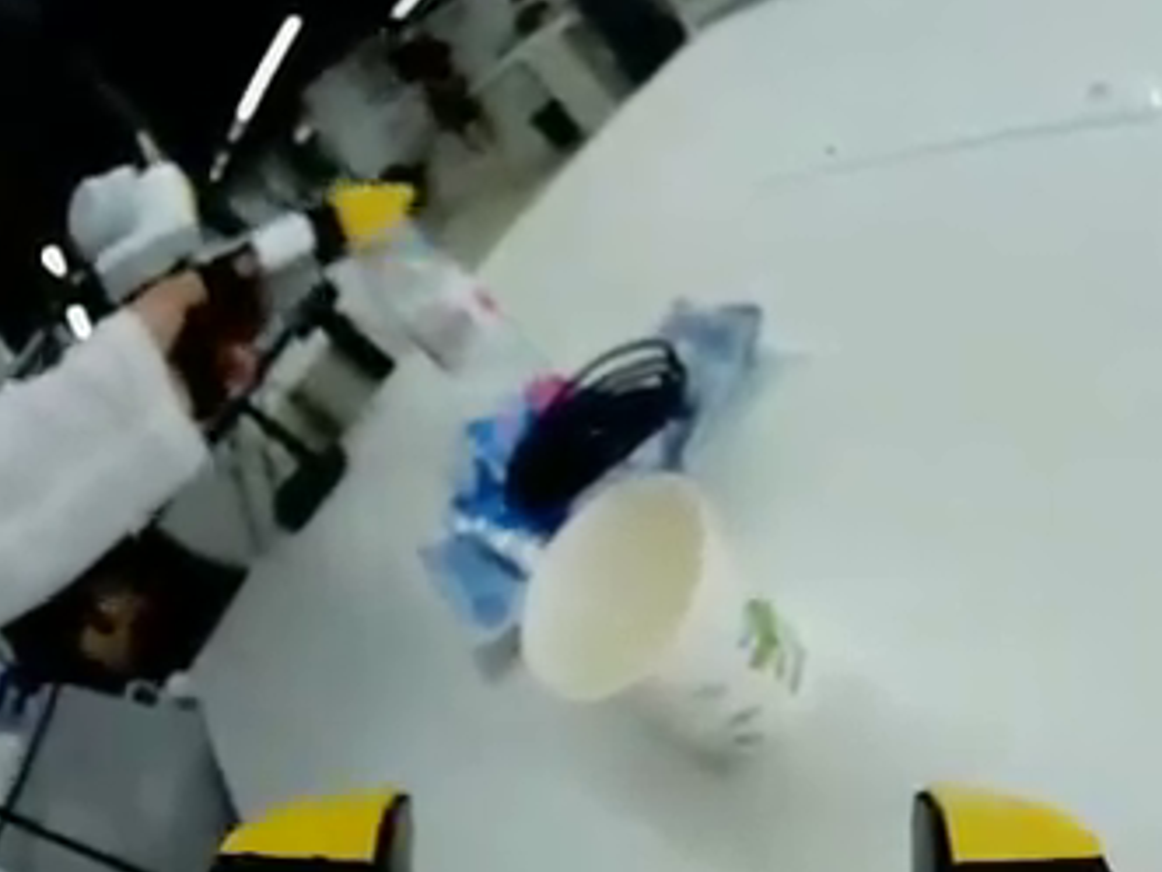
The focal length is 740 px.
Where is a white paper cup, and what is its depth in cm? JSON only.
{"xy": [645, 618], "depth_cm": 21.7}
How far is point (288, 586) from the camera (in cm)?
60.2
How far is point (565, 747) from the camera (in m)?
0.29
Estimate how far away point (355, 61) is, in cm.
407.9
